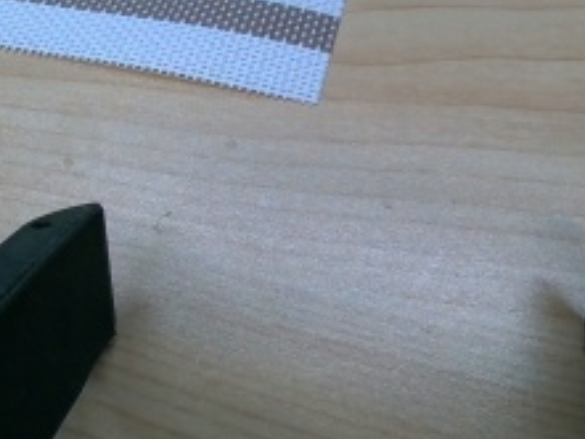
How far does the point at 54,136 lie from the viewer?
120 millimetres

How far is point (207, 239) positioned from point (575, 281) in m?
0.069

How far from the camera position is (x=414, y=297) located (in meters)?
0.105

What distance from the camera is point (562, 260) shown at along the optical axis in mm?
107

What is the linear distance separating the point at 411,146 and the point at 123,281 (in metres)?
0.063

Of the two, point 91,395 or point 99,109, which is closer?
point 91,395

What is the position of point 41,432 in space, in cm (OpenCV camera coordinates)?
(-3.0, 2.5, 6.9)

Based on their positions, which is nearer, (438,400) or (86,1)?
(438,400)

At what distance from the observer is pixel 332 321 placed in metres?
0.103

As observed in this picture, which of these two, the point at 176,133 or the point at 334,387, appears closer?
the point at 334,387

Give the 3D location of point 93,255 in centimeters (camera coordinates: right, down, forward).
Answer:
(-2.8, 0.5, 8.2)

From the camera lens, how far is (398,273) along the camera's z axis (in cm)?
10.7

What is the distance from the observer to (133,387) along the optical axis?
0.323 feet

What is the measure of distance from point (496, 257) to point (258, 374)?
0.049 m

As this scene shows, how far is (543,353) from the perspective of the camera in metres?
0.100

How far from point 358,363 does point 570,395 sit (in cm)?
3.6

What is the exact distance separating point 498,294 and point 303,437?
0.043 m

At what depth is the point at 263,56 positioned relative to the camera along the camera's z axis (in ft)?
0.421

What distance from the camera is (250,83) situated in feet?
0.411

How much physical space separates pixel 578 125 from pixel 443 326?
55 millimetres

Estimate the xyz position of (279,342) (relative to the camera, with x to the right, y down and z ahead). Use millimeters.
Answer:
(-2, 21, 101)
